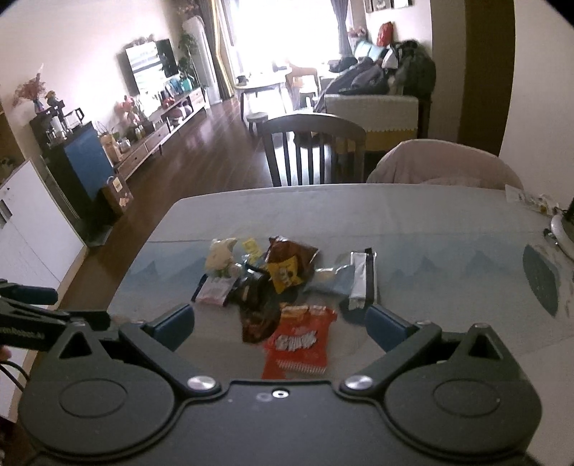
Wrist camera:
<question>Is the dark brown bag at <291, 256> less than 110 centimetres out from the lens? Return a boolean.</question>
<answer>true</answer>
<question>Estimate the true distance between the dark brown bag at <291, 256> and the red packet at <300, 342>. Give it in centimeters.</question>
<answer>14.9 centimetres</answer>
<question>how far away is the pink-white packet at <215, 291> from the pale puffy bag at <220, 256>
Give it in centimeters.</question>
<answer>6.8 centimetres</answer>
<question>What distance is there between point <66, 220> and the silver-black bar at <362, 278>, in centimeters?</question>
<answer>202.8 centimetres</answer>
